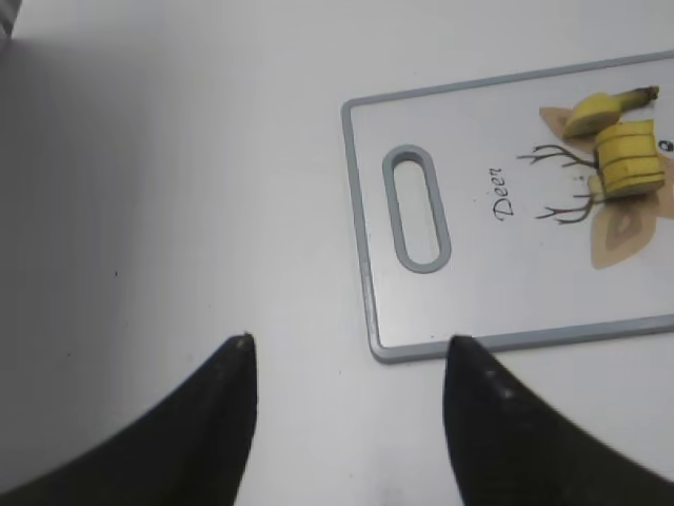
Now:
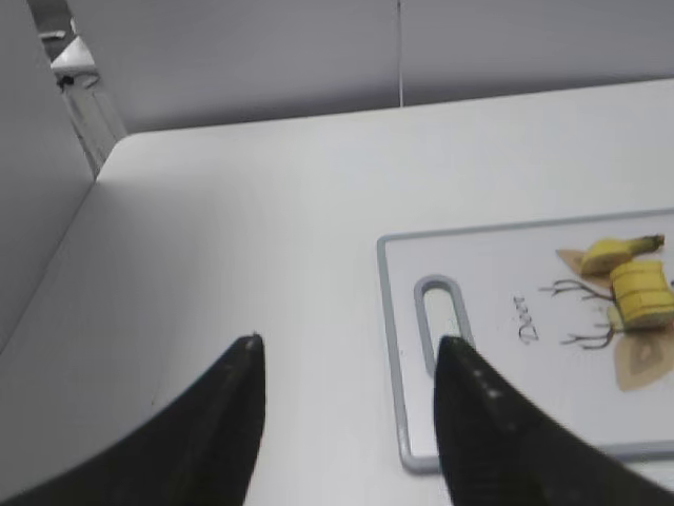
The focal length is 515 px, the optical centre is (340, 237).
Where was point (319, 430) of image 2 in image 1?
[286, 321]
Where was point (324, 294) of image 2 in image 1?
[285, 173]
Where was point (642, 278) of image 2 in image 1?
[631, 143]
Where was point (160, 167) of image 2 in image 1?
[81, 18]
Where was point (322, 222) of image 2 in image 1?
[278, 85]
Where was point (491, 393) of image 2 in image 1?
on the gripper
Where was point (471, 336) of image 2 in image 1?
[442, 215]
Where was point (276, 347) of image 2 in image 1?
[236, 235]
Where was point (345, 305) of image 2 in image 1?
[308, 185]
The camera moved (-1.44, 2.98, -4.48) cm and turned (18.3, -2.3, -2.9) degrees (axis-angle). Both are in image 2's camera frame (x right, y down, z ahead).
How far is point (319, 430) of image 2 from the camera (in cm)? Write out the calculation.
In image 1: (286, 321)
Lens distortion: small
Without the rotation = (286, 321) rotated by (-18.3, 2.3, 2.9) degrees = (293, 502)
Disparity in y = 502 - 430 = 72 px
Pixels from centre = 502 - 237 = 265 px
Depth = (focal length * move down - pixels from centre * move ahead) / disparity = (515 * 2.98 - 265 * (-4.48)) / 72 = (1534.7 - (-1187.2)) / 72 = 2721.9 / 72 = 37.8 cm
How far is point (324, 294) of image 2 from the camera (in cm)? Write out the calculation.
In image 1: (285, 173)
Lens distortion: small
Without the rotation = (285, 173) rotated by (-18.3, 2.3, 2.9) degrees = (305, 337)
Disparity in y = 337 - 294 = 43 px
Pixels from centre = 337 - 237 = 100 px
Depth = (focal length * move down - pixels from centre * move ahead) / disparity = (515 * 2.98 - 100 * (-4.48)) / 43 = (1534.7 - (-448)) / 43 = 1982.7 / 43 = 46.1 cm
